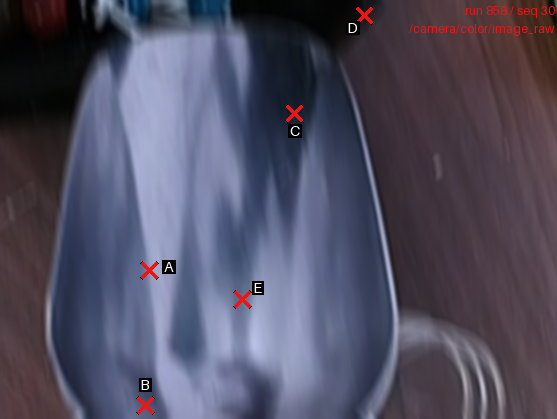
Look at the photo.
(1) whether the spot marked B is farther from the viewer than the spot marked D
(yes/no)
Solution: No.
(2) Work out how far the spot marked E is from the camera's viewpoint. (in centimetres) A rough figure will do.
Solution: Around 13 centimetres.
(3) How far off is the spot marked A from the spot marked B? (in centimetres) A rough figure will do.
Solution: Around 3 centimetres, point to point.
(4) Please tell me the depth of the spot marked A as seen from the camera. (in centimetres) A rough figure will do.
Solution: Maybe 13 centimetres.
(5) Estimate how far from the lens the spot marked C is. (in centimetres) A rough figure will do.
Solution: Close to 14 centimetres.
